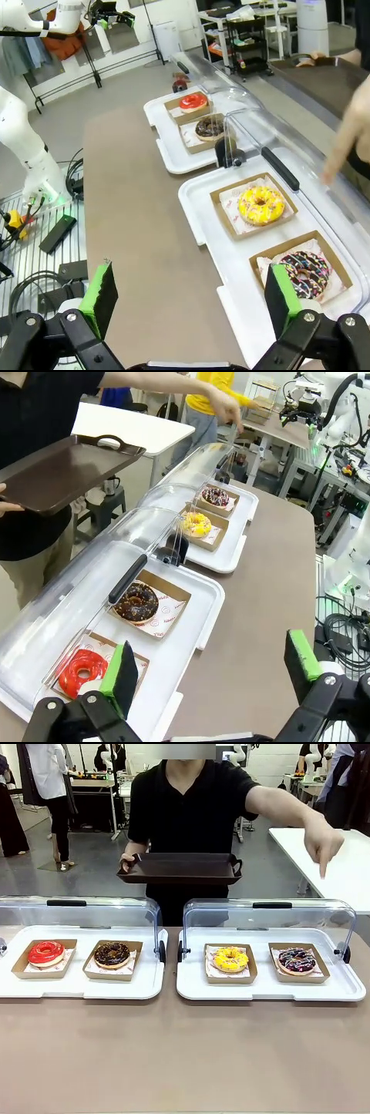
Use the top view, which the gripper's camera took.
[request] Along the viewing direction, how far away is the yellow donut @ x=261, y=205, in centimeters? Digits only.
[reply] 57.2
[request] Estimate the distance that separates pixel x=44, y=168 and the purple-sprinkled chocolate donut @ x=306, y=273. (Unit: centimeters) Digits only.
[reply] 88.8
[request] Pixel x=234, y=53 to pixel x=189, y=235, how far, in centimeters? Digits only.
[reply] 296.2
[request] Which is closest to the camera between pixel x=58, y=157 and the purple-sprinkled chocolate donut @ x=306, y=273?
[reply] purple-sprinkled chocolate donut @ x=306, y=273
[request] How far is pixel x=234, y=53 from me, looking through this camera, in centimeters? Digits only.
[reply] 298.0
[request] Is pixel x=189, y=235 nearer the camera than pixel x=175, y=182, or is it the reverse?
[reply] pixel x=189, y=235
